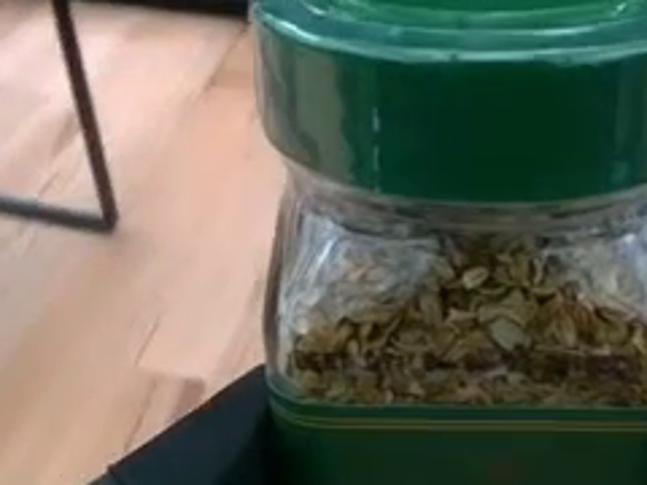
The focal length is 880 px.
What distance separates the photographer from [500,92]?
64 mm

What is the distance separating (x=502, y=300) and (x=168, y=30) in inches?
22.93

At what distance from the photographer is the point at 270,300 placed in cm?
8.5

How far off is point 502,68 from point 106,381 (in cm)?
33.3

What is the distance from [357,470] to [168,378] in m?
0.300

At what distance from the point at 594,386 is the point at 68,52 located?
0.347m

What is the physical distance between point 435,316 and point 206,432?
0.082 feet

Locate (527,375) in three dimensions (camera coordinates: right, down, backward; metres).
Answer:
(0.018, 0.012, -0.075)

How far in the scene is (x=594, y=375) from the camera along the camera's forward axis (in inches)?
2.95

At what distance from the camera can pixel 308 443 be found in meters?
0.082

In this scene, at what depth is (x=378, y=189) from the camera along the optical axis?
0.071 meters

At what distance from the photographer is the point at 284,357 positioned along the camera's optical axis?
82mm

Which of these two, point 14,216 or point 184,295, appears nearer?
point 184,295

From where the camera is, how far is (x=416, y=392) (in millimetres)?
77

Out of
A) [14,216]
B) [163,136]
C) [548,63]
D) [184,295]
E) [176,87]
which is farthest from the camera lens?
[176,87]

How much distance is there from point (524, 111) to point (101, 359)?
339 millimetres

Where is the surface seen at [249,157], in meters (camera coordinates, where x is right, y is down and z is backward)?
(-0.041, -0.048, -0.498)

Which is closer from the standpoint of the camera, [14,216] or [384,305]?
[384,305]

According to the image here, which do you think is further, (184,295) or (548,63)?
(184,295)

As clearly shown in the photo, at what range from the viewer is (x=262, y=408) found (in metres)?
0.090

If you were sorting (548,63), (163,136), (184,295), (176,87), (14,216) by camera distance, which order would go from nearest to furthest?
(548,63) → (184,295) → (14,216) → (163,136) → (176,87)

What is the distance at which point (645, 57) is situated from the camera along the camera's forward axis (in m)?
0.064

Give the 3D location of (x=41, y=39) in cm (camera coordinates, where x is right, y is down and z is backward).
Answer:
(-19.1, -13.9, -61.2)
